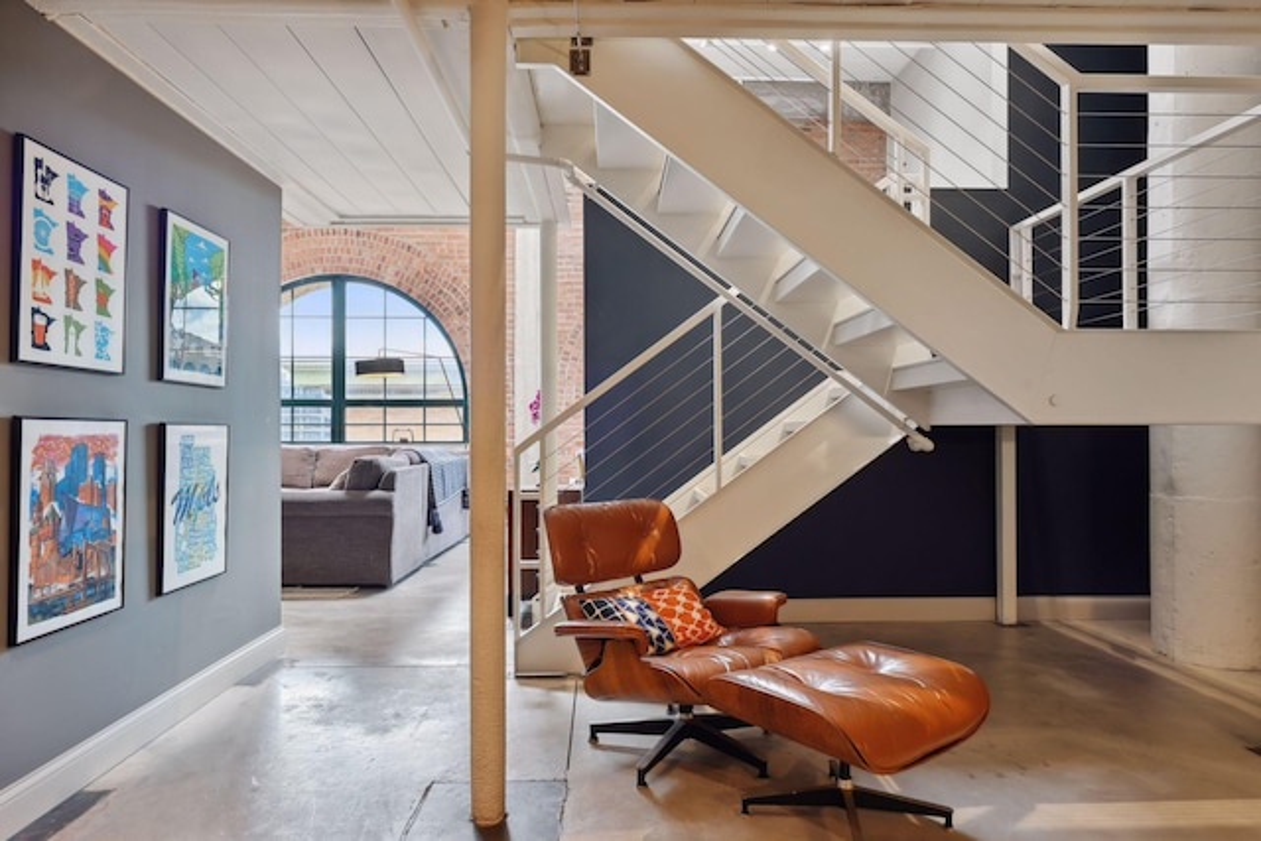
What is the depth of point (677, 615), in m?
2.859
